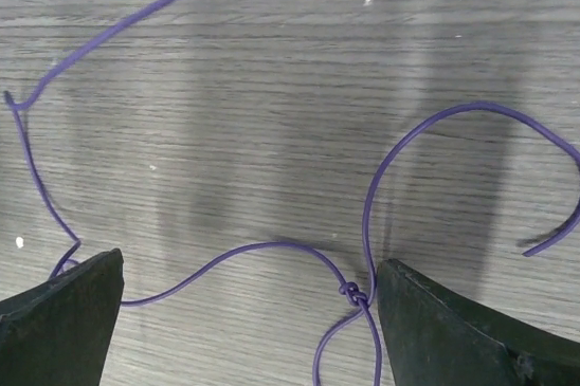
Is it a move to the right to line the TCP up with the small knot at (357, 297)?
Yes
